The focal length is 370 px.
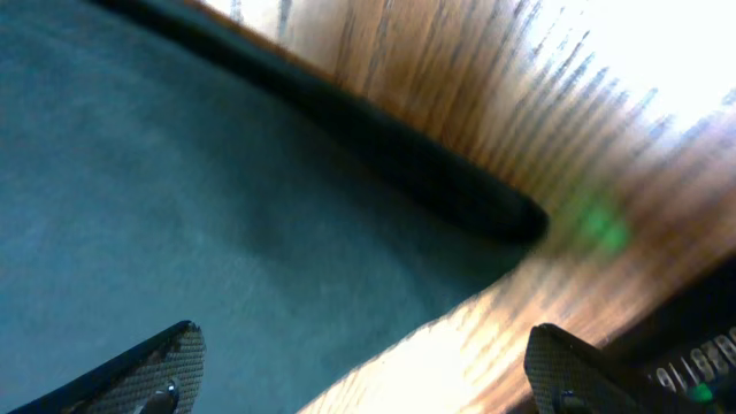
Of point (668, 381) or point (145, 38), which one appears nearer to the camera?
point (145, 38)

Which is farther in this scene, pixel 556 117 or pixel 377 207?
pixel 377 207

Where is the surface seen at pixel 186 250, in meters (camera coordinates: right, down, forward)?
(-0.060, 0.015, 0.126)

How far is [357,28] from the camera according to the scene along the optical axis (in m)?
0.08

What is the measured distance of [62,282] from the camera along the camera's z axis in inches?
5.65

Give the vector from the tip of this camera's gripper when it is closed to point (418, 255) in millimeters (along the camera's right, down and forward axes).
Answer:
(17, -19, 23)

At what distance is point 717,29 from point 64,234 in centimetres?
18.5

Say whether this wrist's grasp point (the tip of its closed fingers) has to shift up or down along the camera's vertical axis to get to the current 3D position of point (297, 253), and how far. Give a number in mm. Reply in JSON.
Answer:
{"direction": "up", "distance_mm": 19}

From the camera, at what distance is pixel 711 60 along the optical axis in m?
0.08

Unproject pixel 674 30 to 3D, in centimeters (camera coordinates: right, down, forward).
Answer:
(6.2, -3.5, 7.4)

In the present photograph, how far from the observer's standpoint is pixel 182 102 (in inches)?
3.61

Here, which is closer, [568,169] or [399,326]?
[568,169]

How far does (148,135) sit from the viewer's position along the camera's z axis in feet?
0.32

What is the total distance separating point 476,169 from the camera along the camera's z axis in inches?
3.84

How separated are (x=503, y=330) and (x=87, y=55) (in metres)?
0.15

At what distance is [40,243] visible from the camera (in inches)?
5.10

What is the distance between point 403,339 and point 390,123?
0.09 m

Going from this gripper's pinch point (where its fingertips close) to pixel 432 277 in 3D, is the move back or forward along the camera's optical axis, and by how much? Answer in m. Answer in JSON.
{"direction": "forward", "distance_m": 0.028}

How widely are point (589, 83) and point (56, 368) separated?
0.26 metres

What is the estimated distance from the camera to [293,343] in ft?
0.52

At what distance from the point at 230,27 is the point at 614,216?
0.11m

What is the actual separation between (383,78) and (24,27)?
0.08 meters

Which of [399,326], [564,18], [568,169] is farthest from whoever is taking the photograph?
[399,326]

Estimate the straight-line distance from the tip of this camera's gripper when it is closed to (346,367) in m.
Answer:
0.08

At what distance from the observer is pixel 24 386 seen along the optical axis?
0.21 m

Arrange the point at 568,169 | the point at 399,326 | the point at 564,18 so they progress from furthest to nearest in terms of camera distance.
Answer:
the point at 399,326
the point at 568,169
the point at 564,18

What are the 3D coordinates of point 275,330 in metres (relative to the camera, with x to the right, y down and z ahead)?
(-0.037, 0.051, 0.153)
